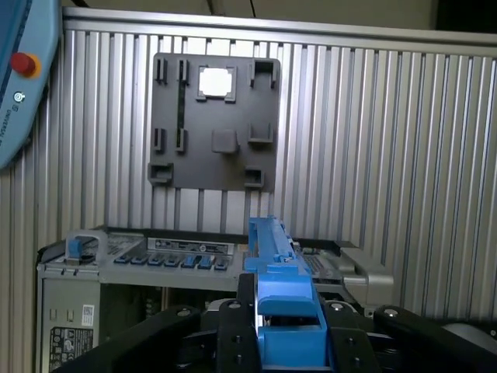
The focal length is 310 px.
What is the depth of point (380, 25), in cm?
131.7
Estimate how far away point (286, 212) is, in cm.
51.8
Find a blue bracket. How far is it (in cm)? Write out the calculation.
Location: (287, 294)
Endpoints: (258, 298), (313, 288)
Size in the image = √((313 − 258)² + (298 − 288)²) = 56 px
Physical size ≈ 2.0 cm
Distance = focal length × physical size / size in the image = 310 × 2.0 / 56 = 11.1 cm
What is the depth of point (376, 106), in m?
0.512
